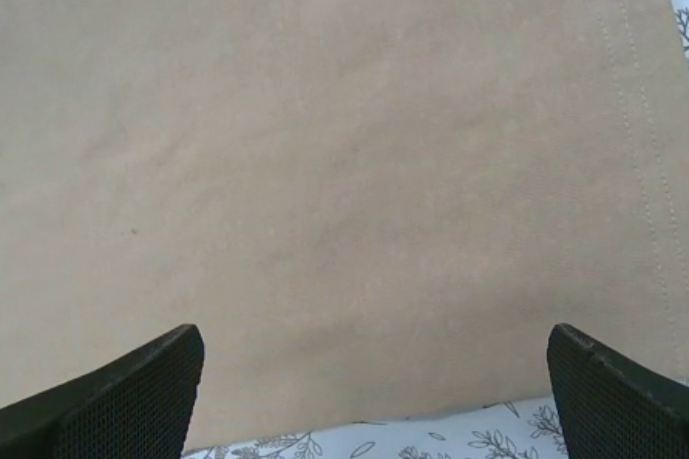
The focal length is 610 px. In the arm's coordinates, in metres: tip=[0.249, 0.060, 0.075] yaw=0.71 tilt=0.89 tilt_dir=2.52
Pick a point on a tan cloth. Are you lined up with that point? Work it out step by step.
Tan cloth: at (369, 132)
Going straight down, the gripper lands at: (428, 314)
Error right in the picture ~ -0.020 m
Error up in the picture ~ 0.064 m
Picture right, in the arm's axes = (cos(yaw), sin(yaw)) = (cos(0.71), sin(0.71)) = (0.758, 0.652)
Picture up, in the arm's axes = (-sin(yaw), cos(yaw)) = (-0.652, 0.758)
Move = error right * picture right + error up * picture up = -0.020 * (0.758, 0.652) + 0.064 * (-0.652, 0.758) = (-0.057, 0.035) m
Goal = tip + move = (0.249, 0.060) + (-0.057, 0.035) = (0.192, 0.095) m
Length of the move = sqrt((-0.057)**2 + 0.035**2) = 0.067 m
Lined up (within 0.02 m)? 0.067 >= 0.02, so no
